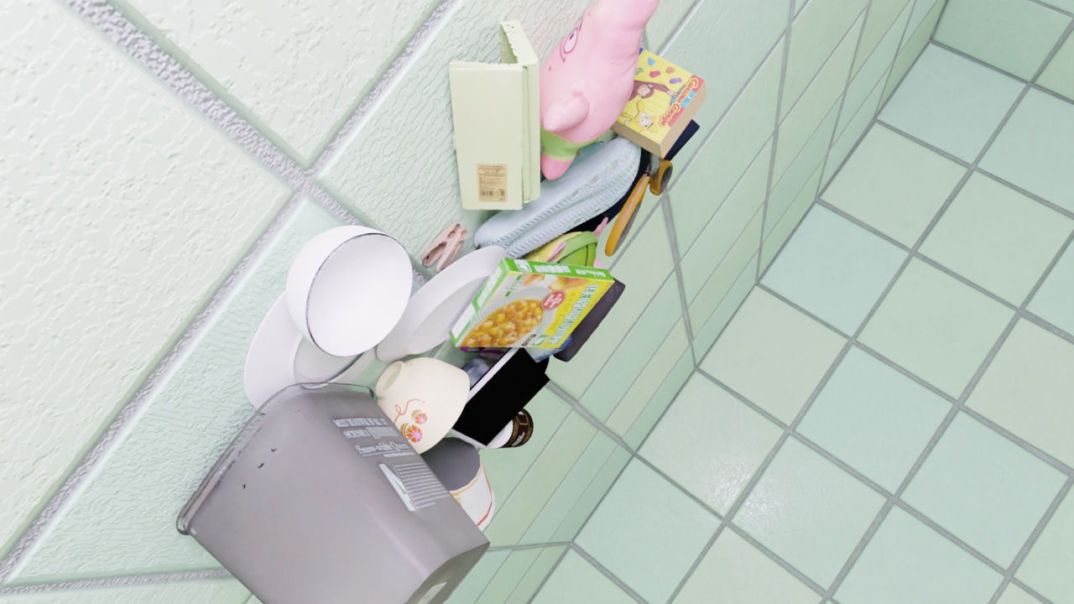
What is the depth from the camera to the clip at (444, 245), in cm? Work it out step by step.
Edge pixels: (460, 223), (425, 267)
True size parallel to the image plane ≈ 6.0 cm
Size in pixels = √((460 − 425)² + (267 − 223)²) = 56 px
Focal length ≈ 770 px
Depth = focal length × true size ÷ size in pixels = 770 × 6.0 ÷ 56 = 82.5 cm
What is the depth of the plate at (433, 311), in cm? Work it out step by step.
Edge pixels: (378, 358), (503, 249)
True size parallel to the image plane ≈ 19.1 cm
Size in pixels = √((503 − 378)² + (358 − 249)²) = 166 px
Depth = focal length × true size ÷ size in pixels = 770 × 19.1 ÷ 166 = 88.6 cm
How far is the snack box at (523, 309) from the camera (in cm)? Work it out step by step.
Edge pixels: (451, 338), (614, 279)
True size parallel to the image plane ≈ 20.8 cm
Size in pixels = √((614 − 451)² + (338 − 279)²) = 173 px
Depth = focal length × true size ÷ size in pixels = 770 × 20.8 ÷ 173 = 92.6 cm
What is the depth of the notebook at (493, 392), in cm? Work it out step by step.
Edge pixels: (525, 349), (478, 447)
True size parallel to the image plane ≈ 15.4 cm
Size in pixels = √((525 − 478)² + (447 − 349)²) = 109 px
Depth = focal length × true size ÷ size in pixels = 770 × 15.4 ÷ 109 = 108.8 cm
